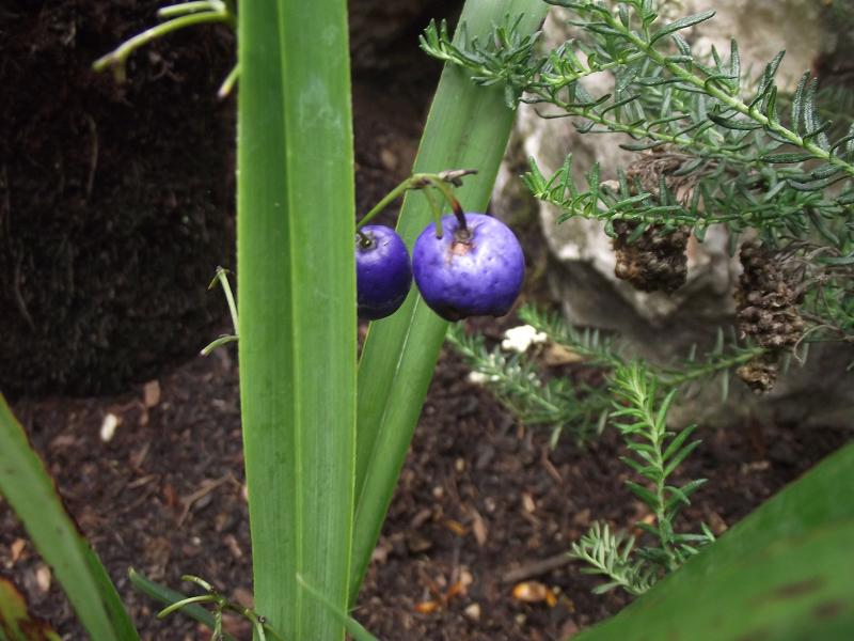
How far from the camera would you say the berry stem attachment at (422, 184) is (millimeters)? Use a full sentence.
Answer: In camera coordinates, the berry stem attachment at (422, 184) has a depth of 167 millimetres.
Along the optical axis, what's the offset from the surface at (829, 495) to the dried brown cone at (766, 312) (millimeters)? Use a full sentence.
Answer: The distance from the camera to the dried brown cone at (766, 312) exceeds that to the surface at (829, 495) by 60 millimetres.
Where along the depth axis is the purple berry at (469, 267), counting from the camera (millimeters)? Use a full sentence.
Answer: The distance from the camera to the purple berry at (469, 267) is 168 millimetres.
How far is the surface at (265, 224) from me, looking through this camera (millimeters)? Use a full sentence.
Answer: Along the camera's viewing axis, the surface at (265, 224) is 167 millimetres out.
